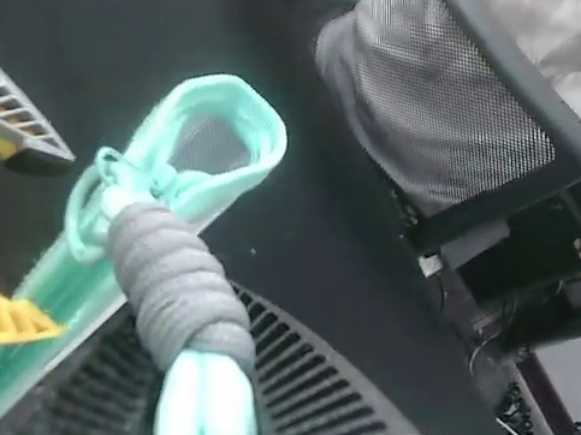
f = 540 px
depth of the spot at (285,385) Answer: Approximately 94mm.
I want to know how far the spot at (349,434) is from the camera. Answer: Somewhere near 85mm.
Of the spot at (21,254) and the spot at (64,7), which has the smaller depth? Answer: The closer one is the spot at (21,254).
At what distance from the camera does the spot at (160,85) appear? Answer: 419mm.
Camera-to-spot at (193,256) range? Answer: Looks like 102mm.
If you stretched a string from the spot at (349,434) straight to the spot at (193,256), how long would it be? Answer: My estimate is 42mm.
